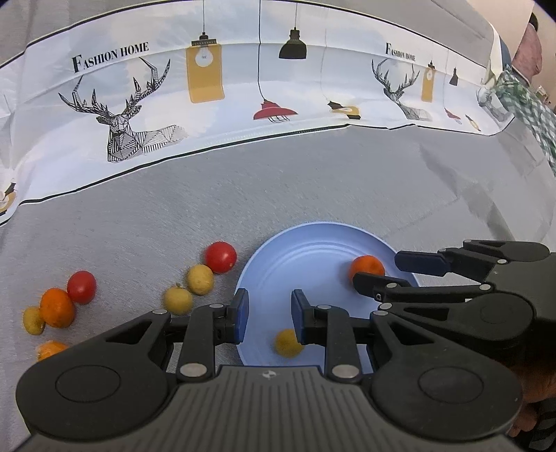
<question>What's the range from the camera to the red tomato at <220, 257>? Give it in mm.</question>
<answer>roughly 238 millimeters</answer>
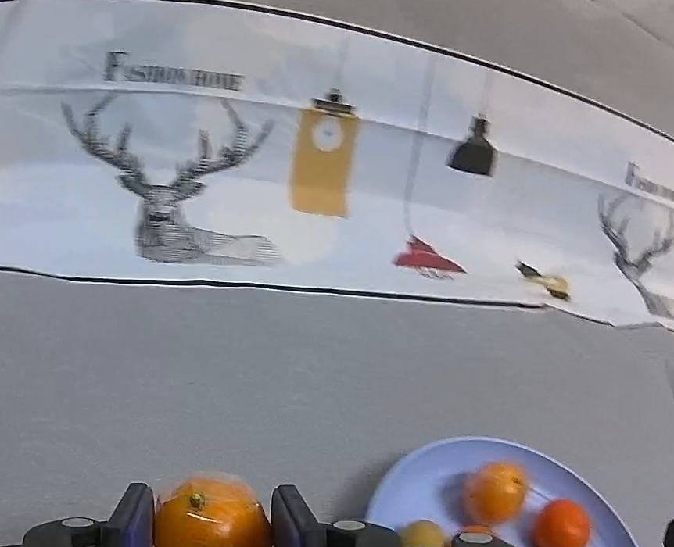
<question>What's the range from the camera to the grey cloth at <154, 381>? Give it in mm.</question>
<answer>roughly 343 millimeters</answer>
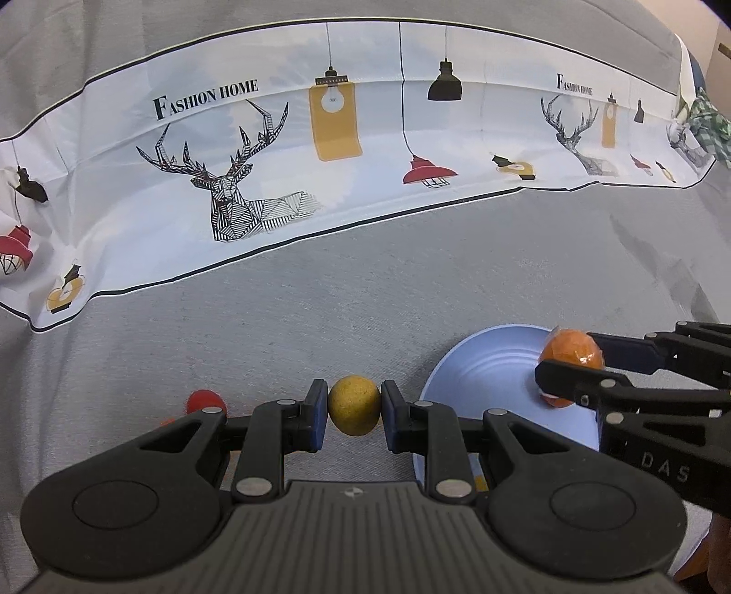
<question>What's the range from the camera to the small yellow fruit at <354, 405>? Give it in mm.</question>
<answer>roughly 134 millimeters</answer>
